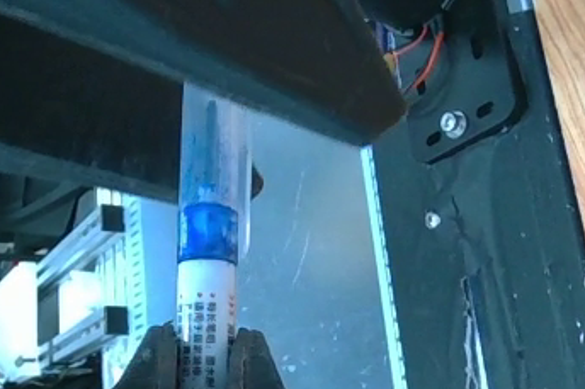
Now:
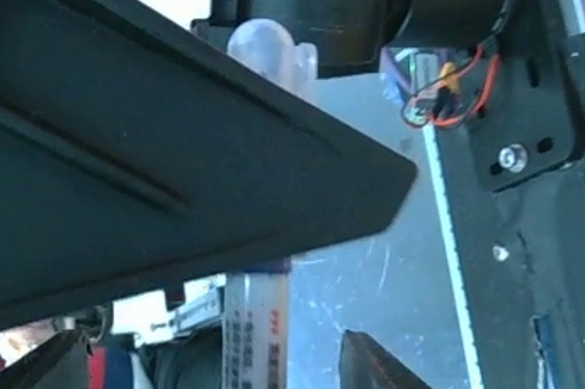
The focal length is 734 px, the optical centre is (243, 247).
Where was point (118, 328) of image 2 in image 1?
out of view
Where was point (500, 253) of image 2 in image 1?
[432, 220]
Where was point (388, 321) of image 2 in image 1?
[302, 313]
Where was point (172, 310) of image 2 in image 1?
[44, 342]
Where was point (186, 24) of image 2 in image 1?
out of view
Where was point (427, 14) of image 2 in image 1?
out of view
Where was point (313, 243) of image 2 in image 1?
moved
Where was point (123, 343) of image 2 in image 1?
out of view
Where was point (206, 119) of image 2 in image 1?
out of view
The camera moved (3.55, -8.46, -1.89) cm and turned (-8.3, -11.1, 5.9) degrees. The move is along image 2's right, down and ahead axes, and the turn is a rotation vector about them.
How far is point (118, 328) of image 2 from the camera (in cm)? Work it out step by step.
Match in image 1: out of view, so can't triangulate
Estimated depth ≈ 104.6 cm
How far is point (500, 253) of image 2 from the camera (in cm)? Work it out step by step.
Match in image 1: (432, 220)
Lens distortion: small
With the camera's turn undone = (432, 220) rotated by (8.3, 11.1, -5.9) degrees = (589, 77)
Disparity in y = 77 - 253 = -176 px
Pixels from centre = 77 - 247 = -170 px
Depth = (focal length · move down - pixels from centre · move ahead) / disparity = (734 · (-8.46) - (-170) · (-1.89)) / (-176) = (-6209.64 - 321.3) / (-176) = -6530.94 / (-176) = 37.1 cm
